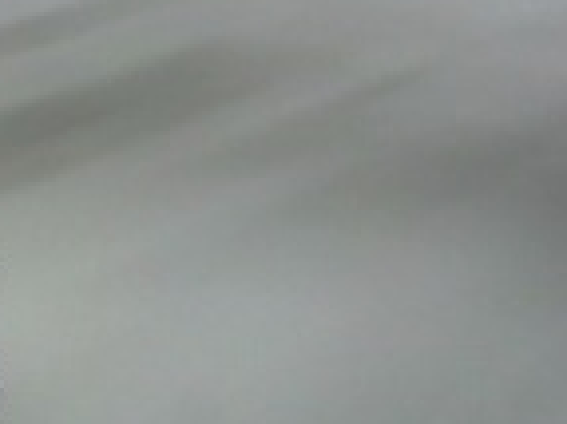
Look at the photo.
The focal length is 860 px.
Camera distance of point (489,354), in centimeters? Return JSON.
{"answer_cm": 23.3}
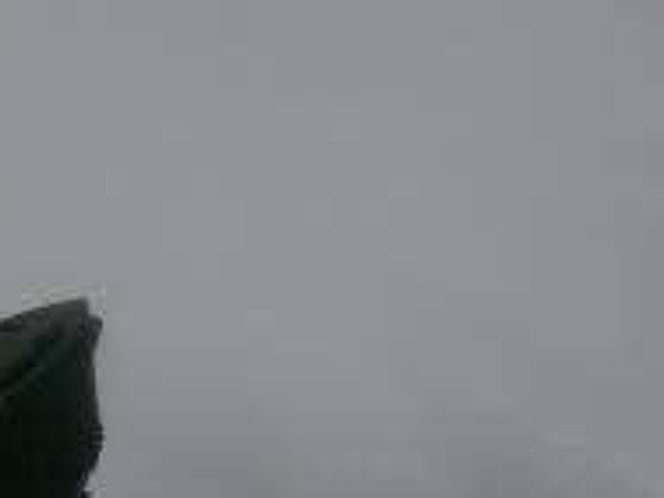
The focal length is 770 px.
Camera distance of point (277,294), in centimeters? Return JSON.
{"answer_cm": 22.7}
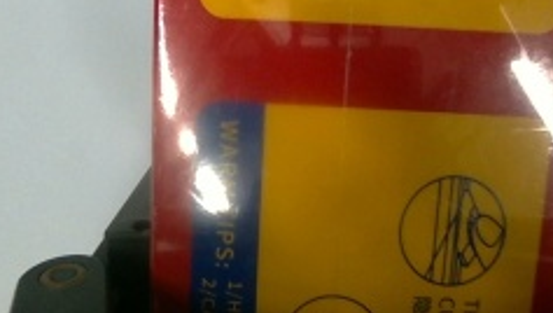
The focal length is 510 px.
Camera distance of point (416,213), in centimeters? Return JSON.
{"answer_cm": 6.7}
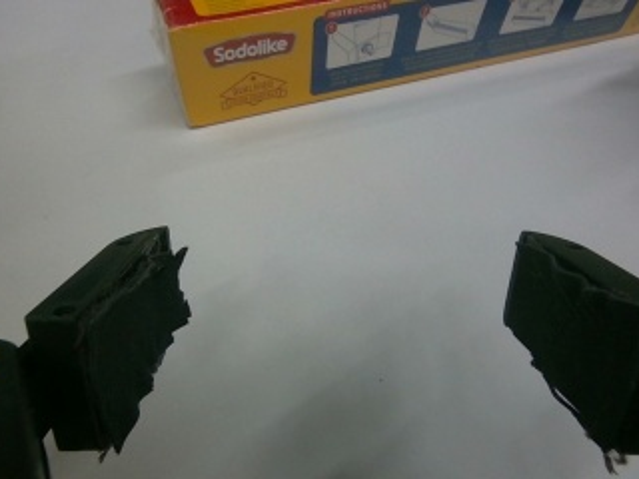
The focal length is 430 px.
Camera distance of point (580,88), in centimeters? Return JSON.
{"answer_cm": 25.1}
